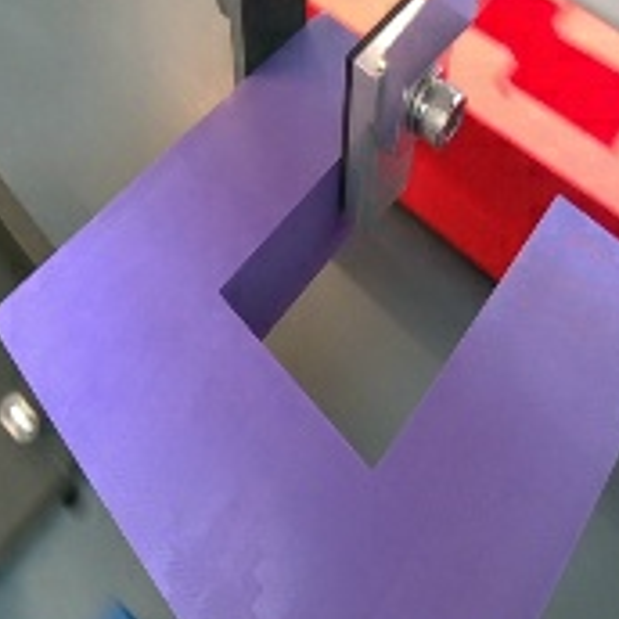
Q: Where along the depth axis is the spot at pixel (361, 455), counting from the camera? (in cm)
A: approx. 19.5 centimeters
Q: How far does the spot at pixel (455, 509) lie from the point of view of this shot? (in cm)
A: approx. 10.0 centimeters
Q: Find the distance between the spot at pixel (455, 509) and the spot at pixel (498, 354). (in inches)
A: approx. 1.0 inches
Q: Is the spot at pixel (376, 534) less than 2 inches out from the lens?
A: nope
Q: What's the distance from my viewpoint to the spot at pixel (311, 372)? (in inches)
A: approx. 8.2 inches
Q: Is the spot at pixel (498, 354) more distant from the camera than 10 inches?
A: nope
